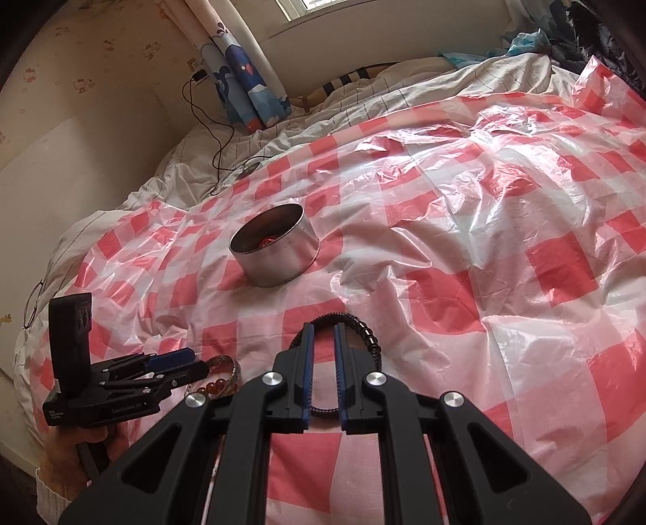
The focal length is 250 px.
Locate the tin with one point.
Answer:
(274, 254)

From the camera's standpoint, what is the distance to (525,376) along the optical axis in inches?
3.81

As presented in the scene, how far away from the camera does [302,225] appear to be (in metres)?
0.259

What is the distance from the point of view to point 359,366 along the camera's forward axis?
0.291ft

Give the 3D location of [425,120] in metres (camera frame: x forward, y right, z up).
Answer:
(0.372, 0.188, 0.279)

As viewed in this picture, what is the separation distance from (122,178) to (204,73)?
0.592 metres

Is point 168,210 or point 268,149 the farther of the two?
point 268,149

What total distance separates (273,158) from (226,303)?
0.510 meters

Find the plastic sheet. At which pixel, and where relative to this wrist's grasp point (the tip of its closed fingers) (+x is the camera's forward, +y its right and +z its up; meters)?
(484, 242), offset (0.043, 0.130, 0.060)

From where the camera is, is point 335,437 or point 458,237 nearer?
point 335,437

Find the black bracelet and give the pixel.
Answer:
[355, 323]

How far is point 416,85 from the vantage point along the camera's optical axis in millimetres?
490

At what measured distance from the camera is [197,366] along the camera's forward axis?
19.2 cm

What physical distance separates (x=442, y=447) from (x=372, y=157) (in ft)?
1.335

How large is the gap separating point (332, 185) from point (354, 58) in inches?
32.18

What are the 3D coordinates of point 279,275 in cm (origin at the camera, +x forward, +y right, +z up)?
(26.3, -4.8, -0.5)

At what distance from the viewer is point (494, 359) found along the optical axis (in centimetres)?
12.1

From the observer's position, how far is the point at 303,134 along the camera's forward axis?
655 millimetres

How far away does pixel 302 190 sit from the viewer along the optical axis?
39.0 cm

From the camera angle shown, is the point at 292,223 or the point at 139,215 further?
the point at 139,215
